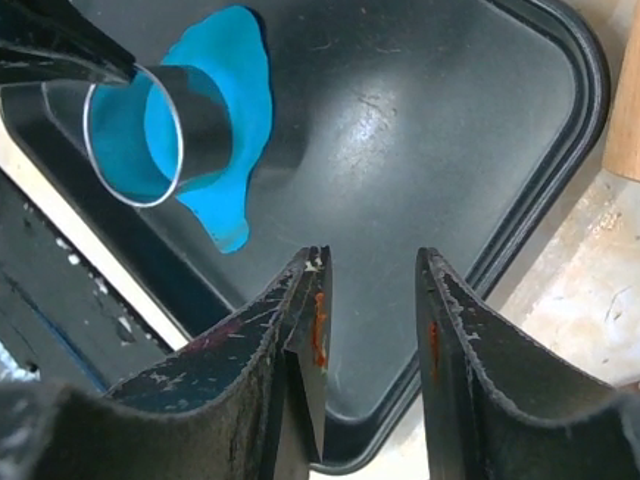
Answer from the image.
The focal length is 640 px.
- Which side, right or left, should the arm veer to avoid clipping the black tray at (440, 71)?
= left
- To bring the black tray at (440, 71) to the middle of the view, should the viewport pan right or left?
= right
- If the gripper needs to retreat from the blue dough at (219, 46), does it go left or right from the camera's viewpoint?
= right
